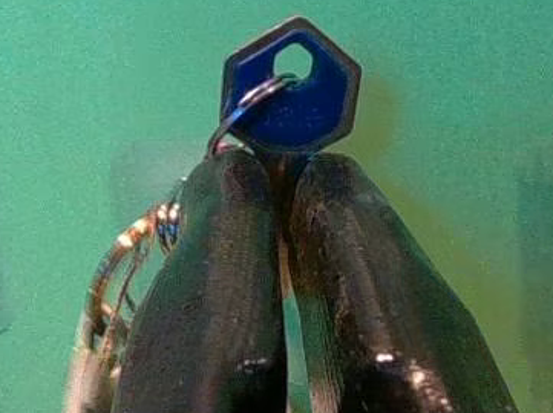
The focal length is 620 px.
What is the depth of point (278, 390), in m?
0.063
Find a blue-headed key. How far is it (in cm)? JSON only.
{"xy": [293, 86], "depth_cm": 9.8}
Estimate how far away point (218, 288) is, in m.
0.065
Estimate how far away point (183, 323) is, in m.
0.062
